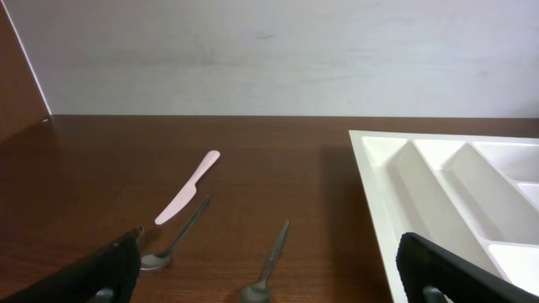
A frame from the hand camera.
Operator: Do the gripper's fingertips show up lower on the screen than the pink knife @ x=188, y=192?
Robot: Yes.
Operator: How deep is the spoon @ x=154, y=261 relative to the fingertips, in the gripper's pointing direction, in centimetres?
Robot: 13.0 centimetres from the fingertips.
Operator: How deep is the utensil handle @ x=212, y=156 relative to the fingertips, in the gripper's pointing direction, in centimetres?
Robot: 33.7 centimetres from the fingertips.
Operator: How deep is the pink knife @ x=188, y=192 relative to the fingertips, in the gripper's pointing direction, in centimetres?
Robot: 24.6 centimetres from the fingertips.
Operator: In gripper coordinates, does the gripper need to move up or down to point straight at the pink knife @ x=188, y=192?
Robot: For pointing at the pink knife @ x=188, y=192, the required vertical shift in gripper coordinates is down.
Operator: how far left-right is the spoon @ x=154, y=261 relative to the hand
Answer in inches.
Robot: Something like 4.7 inches left.
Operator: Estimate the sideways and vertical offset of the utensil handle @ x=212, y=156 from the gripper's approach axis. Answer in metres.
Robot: To center the utensil handle @ x=212, y=156 on the tool axis, the gripper moves 0.097 metres left and 0.135 metres down.
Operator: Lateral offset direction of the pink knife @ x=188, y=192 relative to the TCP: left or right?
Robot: That's left.
